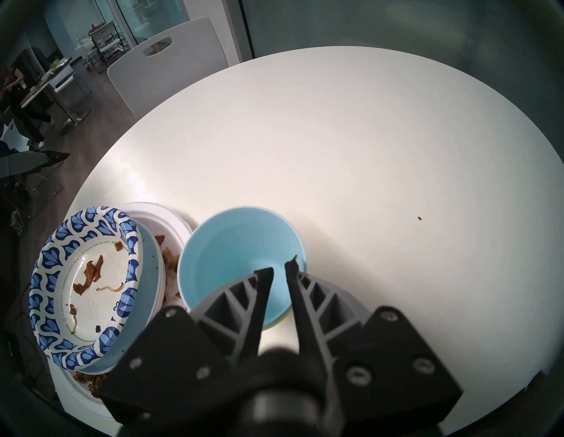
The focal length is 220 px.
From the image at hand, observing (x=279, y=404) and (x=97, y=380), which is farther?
(x=97, y=380)

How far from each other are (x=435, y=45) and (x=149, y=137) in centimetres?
70.1

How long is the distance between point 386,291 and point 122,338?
0.821 ft

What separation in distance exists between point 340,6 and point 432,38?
0.29 metres

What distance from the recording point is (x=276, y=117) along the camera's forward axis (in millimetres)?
352

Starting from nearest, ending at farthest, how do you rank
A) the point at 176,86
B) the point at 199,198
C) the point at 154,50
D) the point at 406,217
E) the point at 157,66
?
the point at 406,217 → the point at 199,198 → the point at 157,66 → the point at 176,86 → the point at 154,50

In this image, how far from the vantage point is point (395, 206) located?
0.23m

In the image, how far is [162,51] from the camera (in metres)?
0.71

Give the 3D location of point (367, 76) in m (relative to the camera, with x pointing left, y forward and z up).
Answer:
(-0.168, 0.375, 0.260)

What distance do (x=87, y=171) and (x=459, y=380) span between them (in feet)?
8.44

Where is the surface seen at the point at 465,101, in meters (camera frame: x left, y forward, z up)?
(-0.328, 0.310, 0.198)

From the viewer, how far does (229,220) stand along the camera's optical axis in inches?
6.36

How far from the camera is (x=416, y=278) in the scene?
193 mm

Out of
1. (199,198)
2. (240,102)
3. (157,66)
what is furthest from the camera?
(157,66)

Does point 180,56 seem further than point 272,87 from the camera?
Yes

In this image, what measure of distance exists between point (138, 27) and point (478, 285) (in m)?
3.92

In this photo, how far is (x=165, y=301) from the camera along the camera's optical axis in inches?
8.59

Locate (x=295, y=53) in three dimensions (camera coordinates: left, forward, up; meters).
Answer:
(-0.040, 0.467, 0.377)

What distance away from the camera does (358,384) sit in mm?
47

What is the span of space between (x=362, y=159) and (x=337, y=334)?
253mm

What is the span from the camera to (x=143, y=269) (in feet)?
0.66

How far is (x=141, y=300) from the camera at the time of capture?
0.612 feet

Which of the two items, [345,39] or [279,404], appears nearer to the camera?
[279,404]
